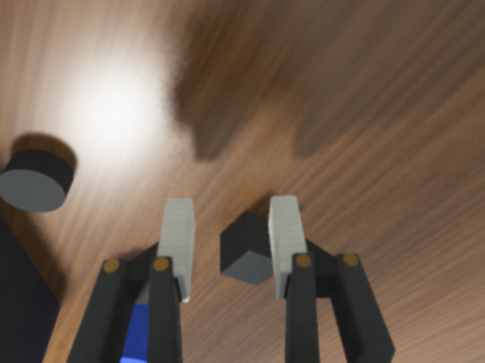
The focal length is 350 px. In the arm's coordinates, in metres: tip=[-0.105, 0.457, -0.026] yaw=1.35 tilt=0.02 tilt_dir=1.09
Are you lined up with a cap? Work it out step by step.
Cap: pixel (35, 181)
Going straight down, the gripper lands at: (230, 170)
Offset right in the image ≈ -0.075 m
Offset up in the image ≈ 0.009 m (measured parallel to the ground, though from here the point appears below the landing spot)
Image right, in the arm's axes = (cos(yaw), sin(yaw)) = (cos(1.35), sin(1.35)) = (0.219, 0.976)
Image up, in the arm's axes = (-sin(yaw), cos(yaw)) = (-0.976, 0.219)
Move = offset right × image right + offset up × image up = -0.075 × (0.219, 0.976) + 0.009 × (-0.976, 0.219) = (-0.025, -0.071) m
Goal = tip + move = (-0.105, 0.457) + (-0.025, -0.071) = (-0.130, 0.386) m
Length of the move = √((-0.025)² + (-0.071)²) = 0.075 m
Lined up (within 0.02 m)? 0.075 ≥ 0.02, so no
